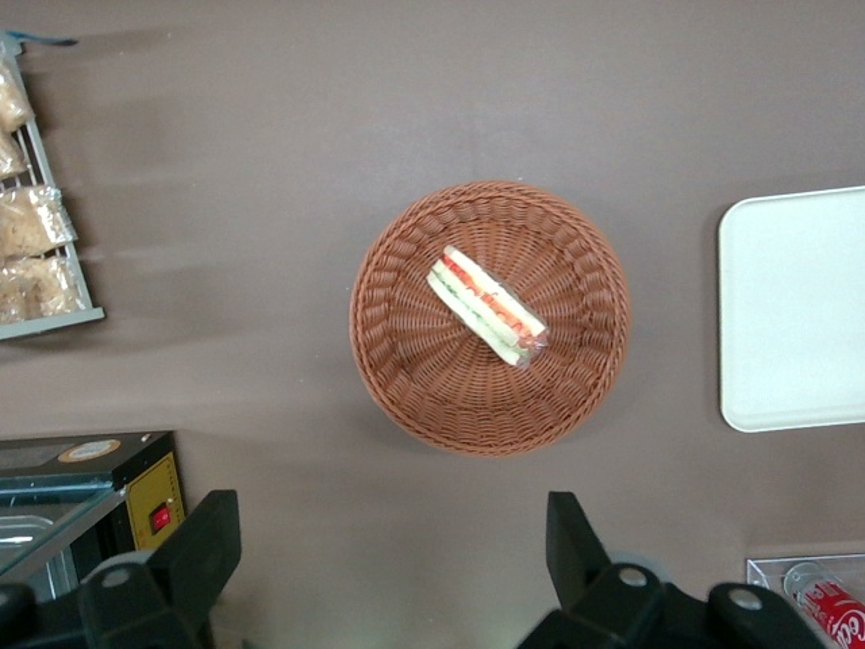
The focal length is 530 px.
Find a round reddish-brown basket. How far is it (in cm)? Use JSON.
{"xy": [404, 380], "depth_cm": 60.2}
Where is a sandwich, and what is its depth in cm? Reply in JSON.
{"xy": [487, 306], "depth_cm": 50.4}
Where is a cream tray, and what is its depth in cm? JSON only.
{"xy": [798, 311], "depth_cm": 58.3}
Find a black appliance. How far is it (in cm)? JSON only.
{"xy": [80, 500], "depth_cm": 52.5}
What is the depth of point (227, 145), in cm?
58.1
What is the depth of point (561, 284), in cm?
57.9
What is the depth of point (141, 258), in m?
0.61
